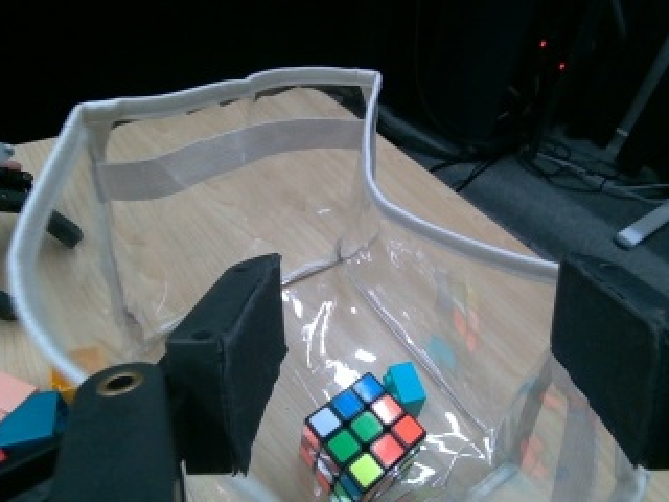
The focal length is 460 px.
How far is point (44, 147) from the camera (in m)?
0.509
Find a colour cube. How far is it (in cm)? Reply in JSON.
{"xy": [362, 434], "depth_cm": 27.5}
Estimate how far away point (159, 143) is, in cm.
24.4
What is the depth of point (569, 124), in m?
2.057
